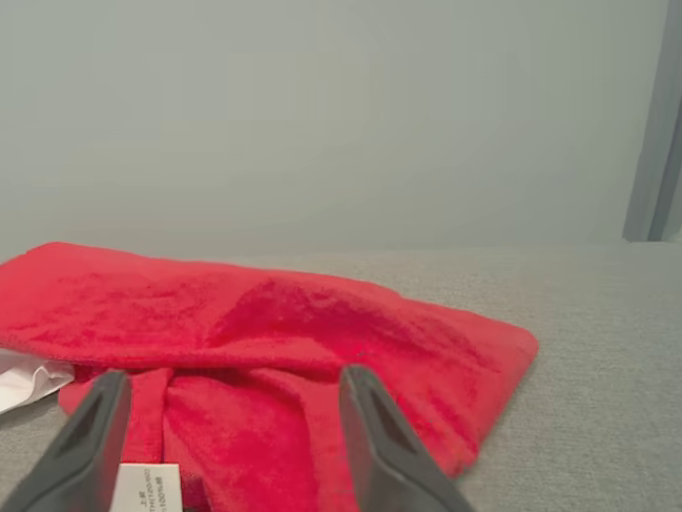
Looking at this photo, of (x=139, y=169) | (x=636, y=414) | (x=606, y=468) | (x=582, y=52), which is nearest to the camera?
(x=606, y=468)

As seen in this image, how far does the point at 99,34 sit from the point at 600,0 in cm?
56.7

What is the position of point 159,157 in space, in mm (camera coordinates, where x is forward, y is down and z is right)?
(725, -141, -255)

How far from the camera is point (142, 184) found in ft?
2.446

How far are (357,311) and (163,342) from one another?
0.098 meters

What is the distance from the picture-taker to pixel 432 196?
71.8 centimetres

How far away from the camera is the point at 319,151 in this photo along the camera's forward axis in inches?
27.81

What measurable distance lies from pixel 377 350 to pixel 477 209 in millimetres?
498

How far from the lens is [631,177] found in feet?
2.267

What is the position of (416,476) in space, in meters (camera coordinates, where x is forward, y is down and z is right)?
(0.077, 0.033, 0.011)

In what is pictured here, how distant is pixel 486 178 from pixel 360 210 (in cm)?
15.3

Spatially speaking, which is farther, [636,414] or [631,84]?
[631,84]

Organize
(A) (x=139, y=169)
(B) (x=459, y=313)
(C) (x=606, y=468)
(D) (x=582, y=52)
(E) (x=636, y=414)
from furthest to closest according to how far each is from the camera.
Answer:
1. (A) (x=139, y=169)
2. (D) (x=582, y=52)
3. (B) (x=459, y=313)
4. (E) (x=636, y=414)
5. (C) (x=606, y=468)

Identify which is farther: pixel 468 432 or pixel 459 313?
pixel 459 313

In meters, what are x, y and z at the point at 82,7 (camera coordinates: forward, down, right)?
(0.654, -0.316, -0.326)

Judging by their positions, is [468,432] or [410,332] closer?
[468,432]

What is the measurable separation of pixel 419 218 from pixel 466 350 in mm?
487

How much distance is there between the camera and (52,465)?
0.230 feet

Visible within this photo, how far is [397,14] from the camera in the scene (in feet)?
2.097

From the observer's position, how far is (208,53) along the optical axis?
0.668 metres

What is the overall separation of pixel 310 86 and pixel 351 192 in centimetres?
14.2

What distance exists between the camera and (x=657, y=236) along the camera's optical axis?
71.4 cm

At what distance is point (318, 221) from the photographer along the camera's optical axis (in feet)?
2.448
